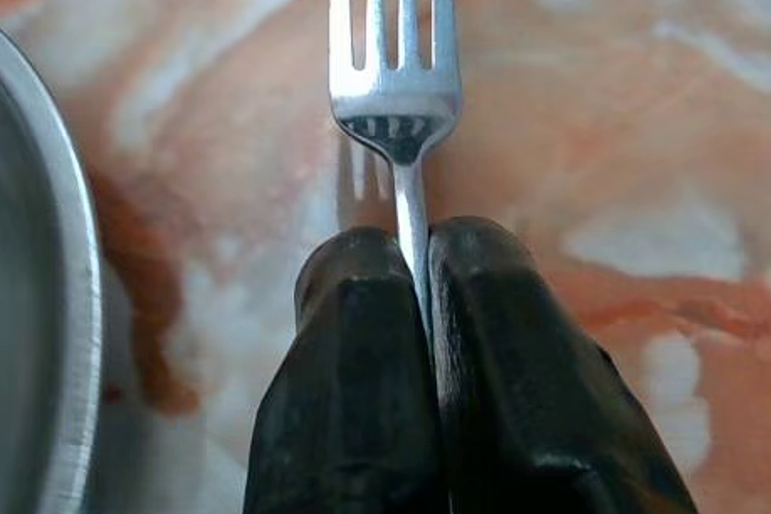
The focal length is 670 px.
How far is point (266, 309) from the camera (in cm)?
12.8
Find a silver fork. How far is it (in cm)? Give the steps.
Position in the image: (402, 110)
Opposite edges: (333, 112), (459, 112)
Span in the image = 459 - 333 = 126 px
Actual span ≈ 2.4 cm
Distance = focal length * actual span / span in the image = 670 * 2.4 / 126 = 12.8 cm
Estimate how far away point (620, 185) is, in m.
0.14
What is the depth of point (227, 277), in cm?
13.1
